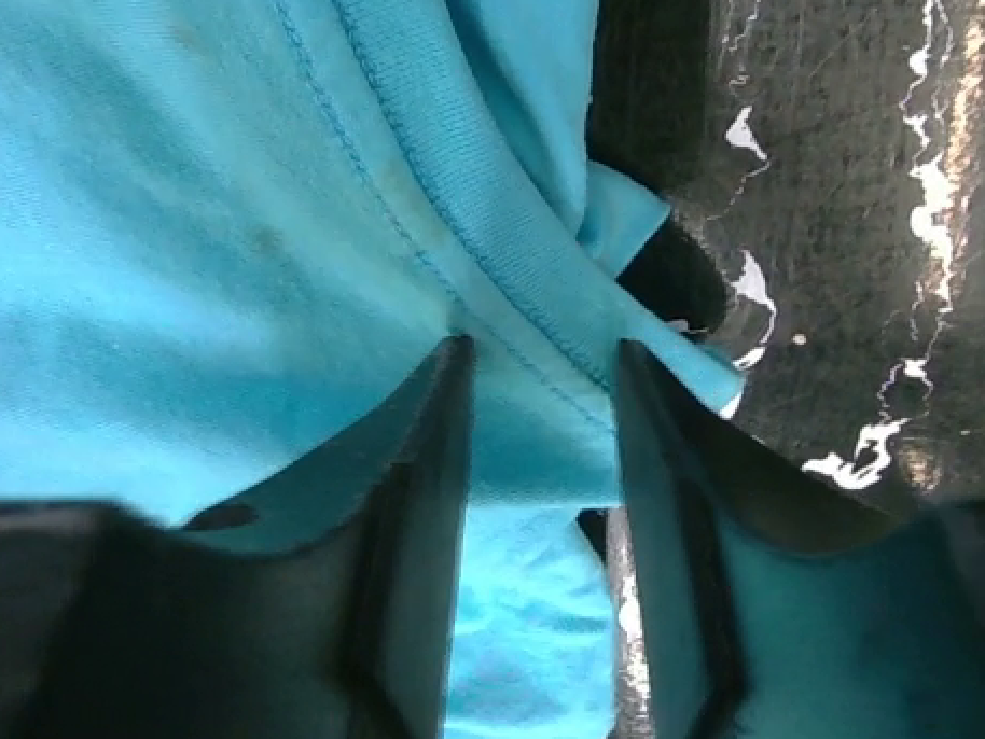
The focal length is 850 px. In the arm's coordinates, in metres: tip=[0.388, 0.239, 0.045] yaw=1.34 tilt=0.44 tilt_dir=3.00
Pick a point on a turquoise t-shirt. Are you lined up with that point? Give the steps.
Turquoise t-shirt: at (223, 3)
Spot straight below the gripper: (539, 360)
Offset right in the image ≈ -0.041 m
Offset up in the image ≈ 0.064 m
Image right, in the arm's axes = (cos(yaw), sin(yaw)) = (cos(1.34), sin(1.34)) = (0.229, 0.973)
Image up, in the arm's axes = (-sin(yaw), cos(yaw)) = (-0.973, 0.229)
Move = offset right × image right + offset up × image up = -0.041 × (0.229, 0.973) + 0.064 × (-0.973, 0.229) = (-0.072, -0.025) m
New position = tip + move = (0.388, 0.239) + (-0.072, -0.025) = (0.316, 0.214) m
Distance to move = √((-0.072)² + (-0.025)²) = 0.076 m
Lined up (within 0.02 m)? 0.076 ≥ 0.02, so no
